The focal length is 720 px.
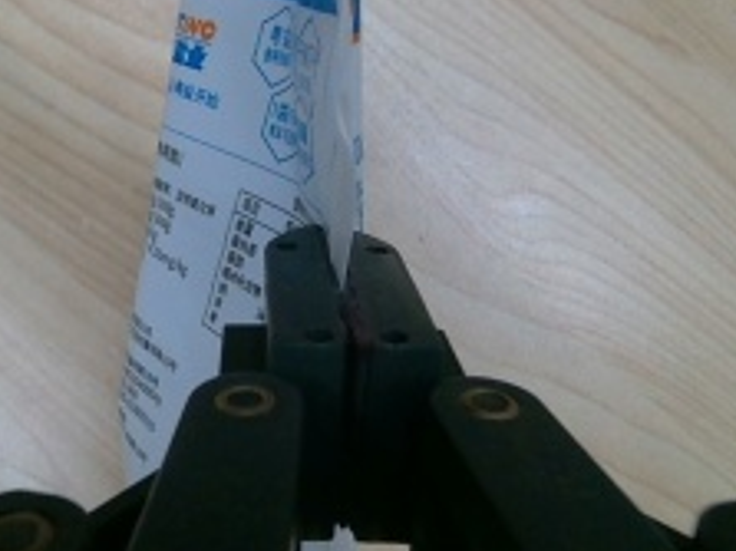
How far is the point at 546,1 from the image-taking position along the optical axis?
235 mm

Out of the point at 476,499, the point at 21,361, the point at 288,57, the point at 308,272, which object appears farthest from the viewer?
the point at 21,361

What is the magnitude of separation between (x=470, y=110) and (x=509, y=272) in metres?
0.052

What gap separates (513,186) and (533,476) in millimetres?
175

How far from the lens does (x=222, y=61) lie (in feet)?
0.462

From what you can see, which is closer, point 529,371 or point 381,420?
point 381,420

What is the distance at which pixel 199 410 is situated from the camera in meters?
0.072

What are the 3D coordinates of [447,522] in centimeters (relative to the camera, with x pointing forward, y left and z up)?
(7.4, -0.8, -2.5)

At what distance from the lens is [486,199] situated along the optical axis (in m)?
0.230

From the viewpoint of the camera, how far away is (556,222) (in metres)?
0.237

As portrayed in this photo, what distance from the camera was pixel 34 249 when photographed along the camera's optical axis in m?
0.192

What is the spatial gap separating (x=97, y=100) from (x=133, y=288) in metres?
0.055

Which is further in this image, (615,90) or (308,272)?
(615,90)

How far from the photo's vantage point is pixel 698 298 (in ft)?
0.827

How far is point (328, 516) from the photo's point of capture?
8.5 cm

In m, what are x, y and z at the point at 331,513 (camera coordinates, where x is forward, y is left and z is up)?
(0.086, 0.005, -0.028)

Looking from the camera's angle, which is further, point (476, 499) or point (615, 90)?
point (615, 90)

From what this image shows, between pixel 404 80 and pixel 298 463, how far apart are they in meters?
0.175

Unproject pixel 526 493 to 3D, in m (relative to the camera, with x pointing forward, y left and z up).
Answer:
(0.064, -0.013, -0.019)

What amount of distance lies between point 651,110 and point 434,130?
7.4 centimetres

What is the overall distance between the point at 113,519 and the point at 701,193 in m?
0.234

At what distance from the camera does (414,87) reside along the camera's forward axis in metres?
0.223

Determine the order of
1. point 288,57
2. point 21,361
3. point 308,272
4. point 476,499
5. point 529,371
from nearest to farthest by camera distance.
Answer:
point 476,499, point 308,272, point 288,57, point 21,361, point 529,371
